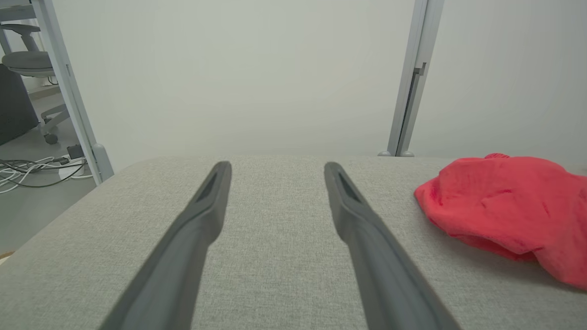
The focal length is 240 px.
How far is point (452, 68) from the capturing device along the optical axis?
0.648 metres

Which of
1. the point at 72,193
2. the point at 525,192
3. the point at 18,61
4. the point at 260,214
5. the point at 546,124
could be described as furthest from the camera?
the point at 18,61

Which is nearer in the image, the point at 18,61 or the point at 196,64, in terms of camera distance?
the point at 196,64

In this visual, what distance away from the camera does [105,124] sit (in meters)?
0.805

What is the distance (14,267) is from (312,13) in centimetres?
71.4

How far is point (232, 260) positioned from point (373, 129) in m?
0.615

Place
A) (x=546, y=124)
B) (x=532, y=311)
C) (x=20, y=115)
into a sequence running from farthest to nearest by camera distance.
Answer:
1. (x=20, y=115)
2. (x=546, y=124)
3. (x=532, y=311)

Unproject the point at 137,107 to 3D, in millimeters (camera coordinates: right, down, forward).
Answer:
(-511, -189, 764)

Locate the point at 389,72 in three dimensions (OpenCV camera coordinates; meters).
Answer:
(0.261, -0.253, 0.661)

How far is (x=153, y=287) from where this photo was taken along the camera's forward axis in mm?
54

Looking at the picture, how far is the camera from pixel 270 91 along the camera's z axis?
0.708 m

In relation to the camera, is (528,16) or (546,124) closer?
(528,16)

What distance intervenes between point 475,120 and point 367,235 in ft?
2.735

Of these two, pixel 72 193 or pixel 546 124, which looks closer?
pixel 546 124

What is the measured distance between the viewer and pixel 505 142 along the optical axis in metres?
0.738

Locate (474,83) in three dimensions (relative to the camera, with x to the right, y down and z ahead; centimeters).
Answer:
(49.5, -22.3, 66.2)

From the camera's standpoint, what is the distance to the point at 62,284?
22.7cm

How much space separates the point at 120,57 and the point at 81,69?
156 mm

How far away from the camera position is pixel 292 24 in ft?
2.020

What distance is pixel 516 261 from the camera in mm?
245

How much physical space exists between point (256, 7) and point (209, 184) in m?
0.665

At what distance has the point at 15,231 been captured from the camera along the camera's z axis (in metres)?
0.876

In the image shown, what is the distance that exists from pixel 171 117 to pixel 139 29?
0.870 ft
